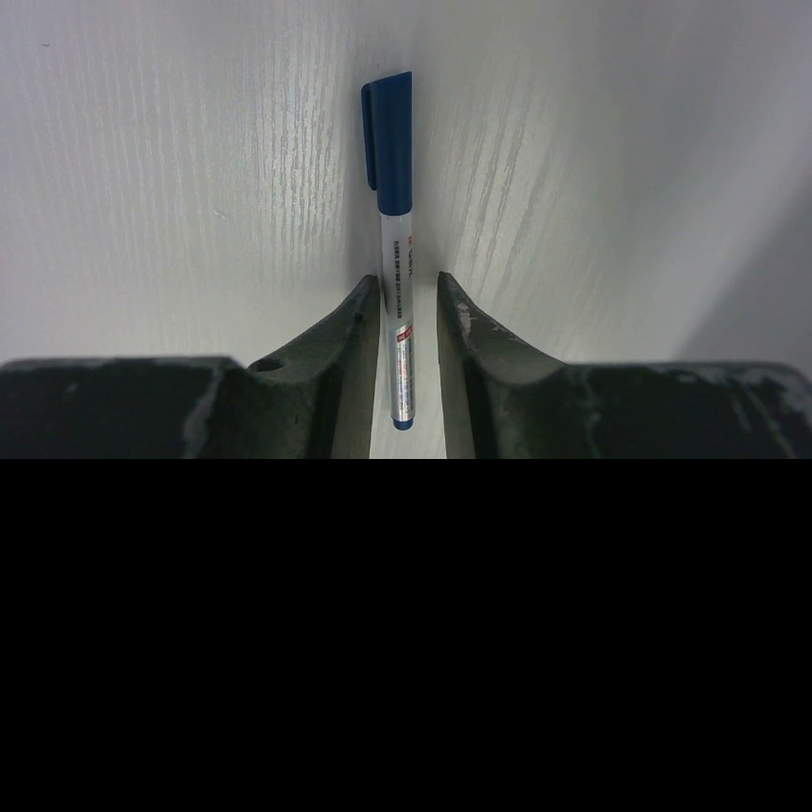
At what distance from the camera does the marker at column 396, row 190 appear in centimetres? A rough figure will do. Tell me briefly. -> 13 centimeters or so.
